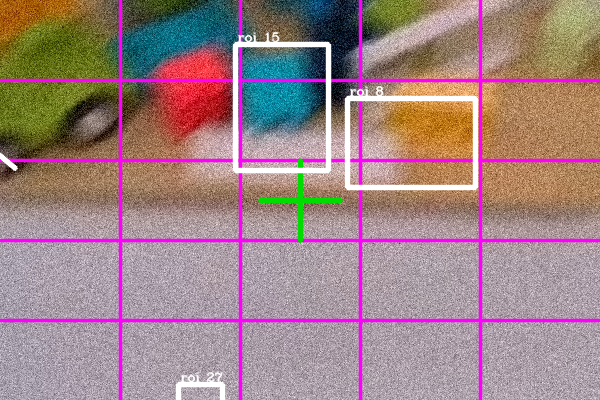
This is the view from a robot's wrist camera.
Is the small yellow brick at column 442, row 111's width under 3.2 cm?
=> No
